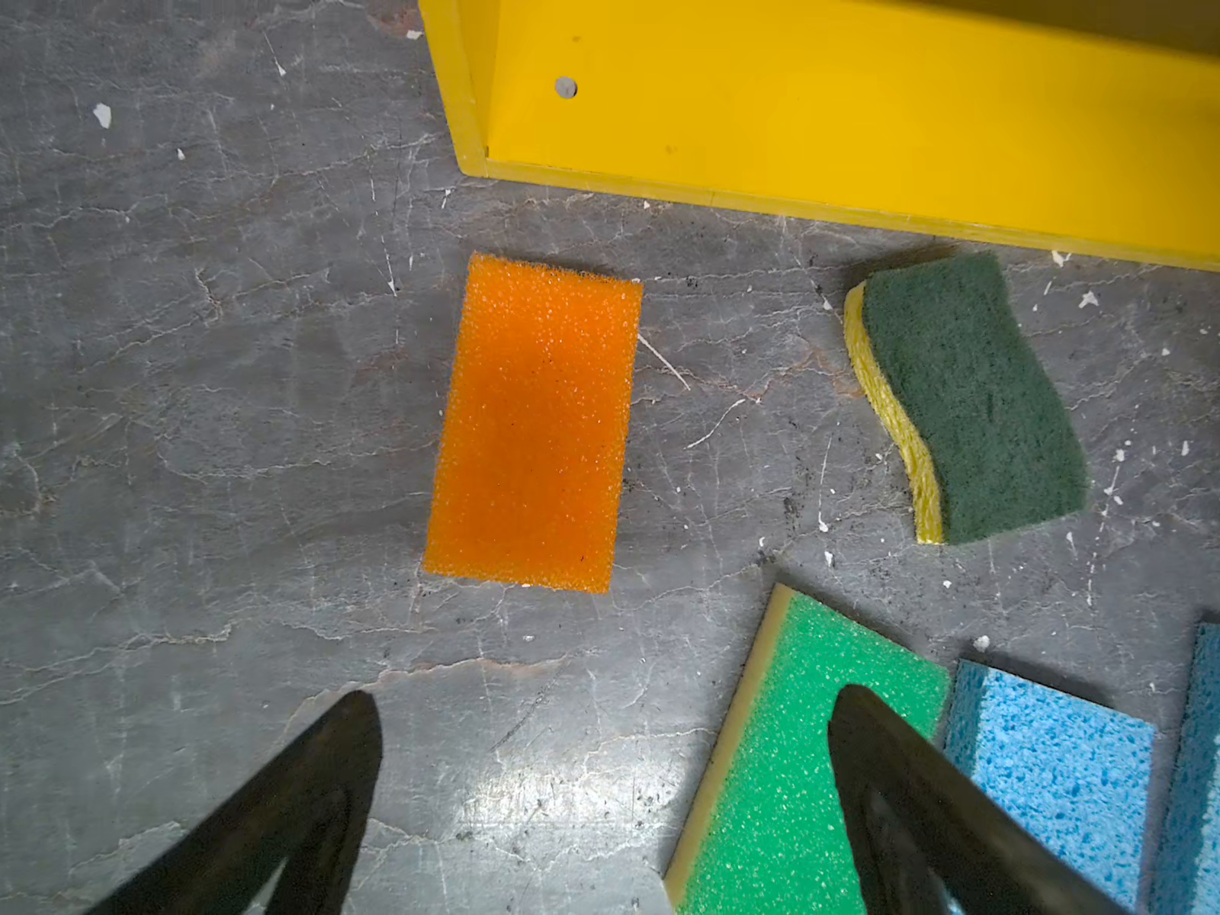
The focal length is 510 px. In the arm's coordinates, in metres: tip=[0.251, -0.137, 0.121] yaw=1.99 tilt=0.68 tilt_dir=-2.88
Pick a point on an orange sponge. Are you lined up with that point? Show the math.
Orange sponge: pixel (534, 428)
Going straight down, the gripper lands at: (572, 633)
Gap right in the image ≈ -0.017 m
Gap up in the image ≈ 0.073 m
Image right, in the arm's axes = (cos(yaw), sin(yaw)) = (cos(1.99), sin(1.99)) = (-0.407, 0.913)
Image up, in the arm's axes = (-sin(yaw), cos(yaw)) = (-0.913, -0.407)
Move = gap right * image right + gap up * image up = -0.017 * (-0.407, 0.913) + 0.073 * (-0.913, -0.407) = (-0.060, -0.045) m
New position = tip + move = (0.251, -0.137) + (-0.060, -0.045) = (0.191, -0.182) m
Length of the move = sqrt((-0.060)^2 + (-0.045)^2) = 0.075 m
Lined up (within 0.02 m)? 0.075 >= 0.02, so no
